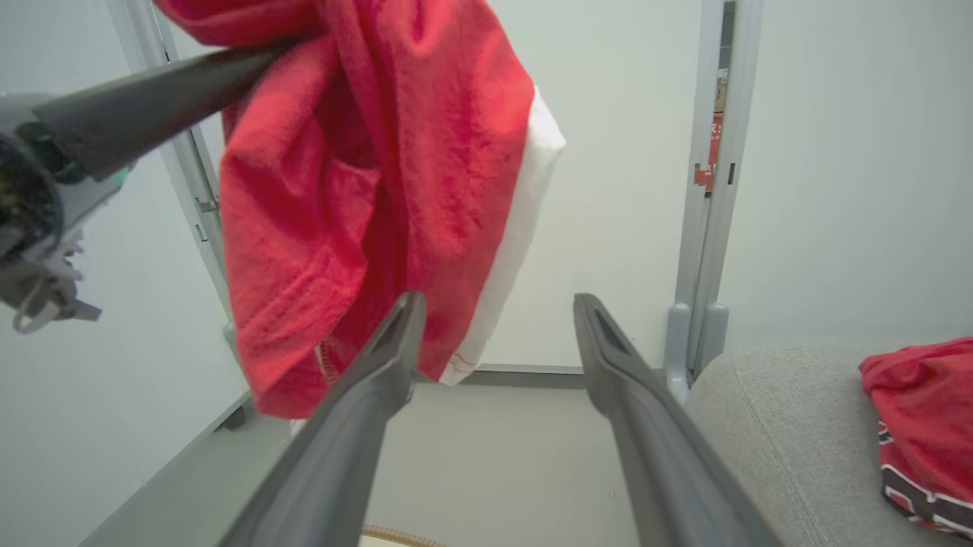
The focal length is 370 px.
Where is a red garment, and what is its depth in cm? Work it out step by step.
Location: (376, 130)
Edges: (223, 210), (525, 139)
Span in pixels = sqrt((525 - 223)^2 + (210 - 139)^2) = 310 px
True span ≈ 9.0 cm
Distance = focal length * true span / span in pixels = 370 * 9.0 / 310 = 10.7 cm
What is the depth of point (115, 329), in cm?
57.5
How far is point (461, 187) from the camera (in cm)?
11.9
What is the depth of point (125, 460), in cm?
58.3
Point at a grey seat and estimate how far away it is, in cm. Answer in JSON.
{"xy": [778, 405], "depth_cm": 33.1}
